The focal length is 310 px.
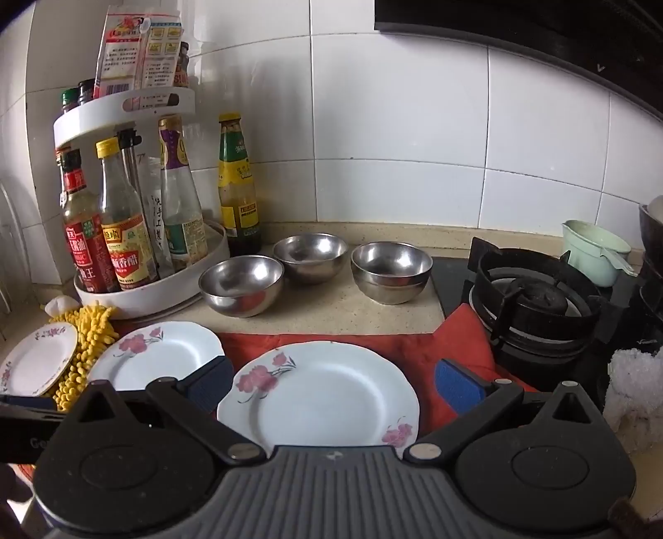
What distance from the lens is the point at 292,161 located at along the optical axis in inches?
21.36

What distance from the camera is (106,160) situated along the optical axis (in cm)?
28.6

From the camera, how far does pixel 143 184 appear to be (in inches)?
16.41

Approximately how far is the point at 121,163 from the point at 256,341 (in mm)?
291

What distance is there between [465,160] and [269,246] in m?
0.417

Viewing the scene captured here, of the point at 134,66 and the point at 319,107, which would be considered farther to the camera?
the point at 319,107

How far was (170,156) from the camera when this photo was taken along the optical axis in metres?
0.346

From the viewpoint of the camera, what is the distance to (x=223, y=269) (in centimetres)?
41.9

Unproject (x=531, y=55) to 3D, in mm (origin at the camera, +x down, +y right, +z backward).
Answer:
(-427, 369, -359)

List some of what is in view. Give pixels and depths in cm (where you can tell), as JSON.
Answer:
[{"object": "medium plate", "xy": [319, 398], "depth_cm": 27.1}, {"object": "mint-green cup", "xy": [593, 253], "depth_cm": 39.5}, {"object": "small gold-rimmed plate", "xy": [37, 365]}, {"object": "large plate", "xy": [162, 357], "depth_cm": 31.5}, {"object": "gas burner", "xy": [535, 303]}, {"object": "white towel", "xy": [634, 398]}]

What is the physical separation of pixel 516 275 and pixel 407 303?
190 millimetres

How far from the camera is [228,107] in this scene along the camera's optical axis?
19.45 inches

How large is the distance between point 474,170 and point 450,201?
79 millimetres

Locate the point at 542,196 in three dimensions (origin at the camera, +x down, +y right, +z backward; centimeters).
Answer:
(-18.4, 43.5, -51.3)

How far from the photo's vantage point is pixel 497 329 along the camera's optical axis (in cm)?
31.4

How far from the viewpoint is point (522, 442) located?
0.052 meters

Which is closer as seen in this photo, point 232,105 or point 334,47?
point 334,47

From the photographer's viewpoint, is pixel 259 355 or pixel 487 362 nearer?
pixel 487 362
